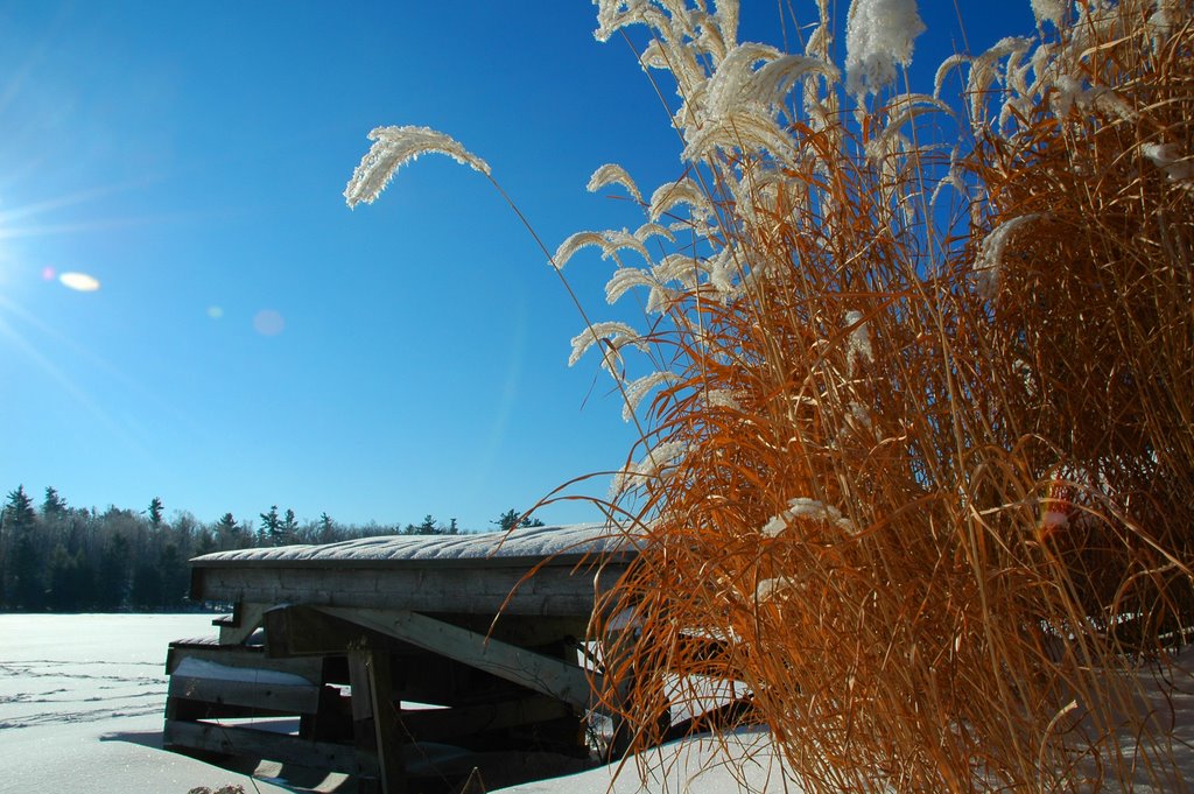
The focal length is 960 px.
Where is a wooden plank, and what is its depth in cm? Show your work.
Location: (411, 589)
Opposite edges: (192, 582), (604, 589)
Apparent size = sqrt((604 - 192)^2 + (589 - 582)^2) = 412 px
Physical size ≈ 209.4 cm
Distance from the camera = focal length * physical size / apparent size = 960 * 209.4 / 412 = 487.9 cm
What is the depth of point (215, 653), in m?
6.337
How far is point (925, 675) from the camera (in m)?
2.176
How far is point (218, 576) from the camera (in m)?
6.064
